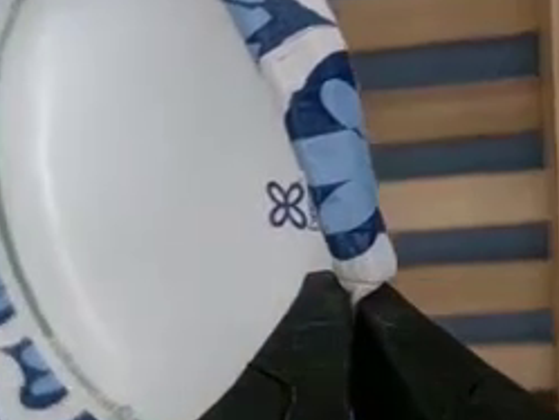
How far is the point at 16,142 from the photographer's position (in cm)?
16.3

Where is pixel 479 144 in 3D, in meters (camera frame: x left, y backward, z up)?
(-0.054, -0.195, 0.018)

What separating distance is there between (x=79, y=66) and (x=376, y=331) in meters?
0.099

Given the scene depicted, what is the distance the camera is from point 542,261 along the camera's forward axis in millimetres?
201

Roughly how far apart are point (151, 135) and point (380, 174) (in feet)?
0.243

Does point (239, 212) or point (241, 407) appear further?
point (239, 212)

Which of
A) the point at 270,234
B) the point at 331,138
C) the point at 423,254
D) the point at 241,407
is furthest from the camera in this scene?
the point at 423,254

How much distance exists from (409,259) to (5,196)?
110 millimetres

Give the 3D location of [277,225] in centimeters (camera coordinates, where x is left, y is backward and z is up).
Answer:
(0.0, -14.3, -0.3)

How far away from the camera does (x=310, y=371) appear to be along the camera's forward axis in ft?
0.242

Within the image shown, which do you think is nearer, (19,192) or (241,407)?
(241,407)

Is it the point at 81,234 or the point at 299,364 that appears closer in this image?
the point at 299,364

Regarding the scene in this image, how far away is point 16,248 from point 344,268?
0.321ft

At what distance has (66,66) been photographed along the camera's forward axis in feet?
0.509

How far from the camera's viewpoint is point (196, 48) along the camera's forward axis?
14.1 centimetres

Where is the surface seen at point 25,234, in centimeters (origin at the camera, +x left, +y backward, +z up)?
(5.9, -16.8, -0.6)

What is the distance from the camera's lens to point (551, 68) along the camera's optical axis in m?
0.181

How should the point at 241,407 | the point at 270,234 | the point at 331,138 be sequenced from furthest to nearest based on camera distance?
the point at 270,234, the point at 331,138, the point at 241,407

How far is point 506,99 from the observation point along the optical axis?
19.0 cm

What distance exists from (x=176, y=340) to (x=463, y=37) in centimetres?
10.5

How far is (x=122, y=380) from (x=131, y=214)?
0.129 ft

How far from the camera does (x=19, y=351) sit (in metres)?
0.167

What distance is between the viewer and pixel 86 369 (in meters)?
0.170
